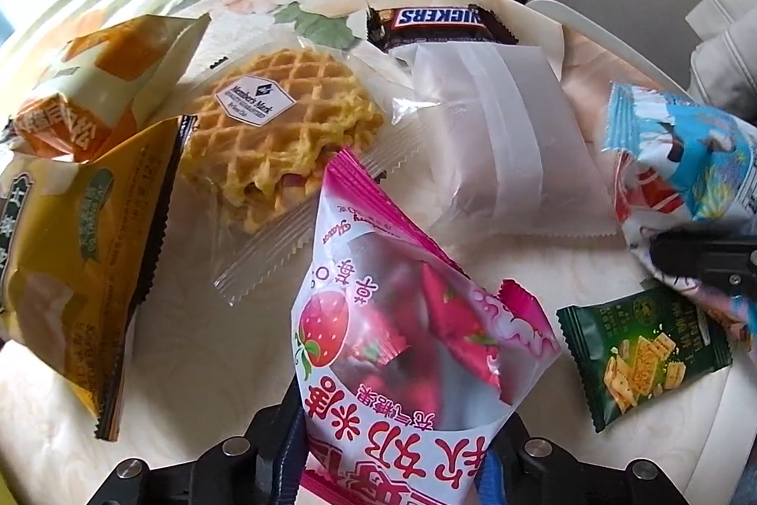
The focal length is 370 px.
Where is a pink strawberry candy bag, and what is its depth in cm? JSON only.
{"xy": [412, 336], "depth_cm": 8.7}
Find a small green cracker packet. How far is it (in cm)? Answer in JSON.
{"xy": [645, 354], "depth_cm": 12.7}
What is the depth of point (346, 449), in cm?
9.0
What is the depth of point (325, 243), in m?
0.10
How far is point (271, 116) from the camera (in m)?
0.12
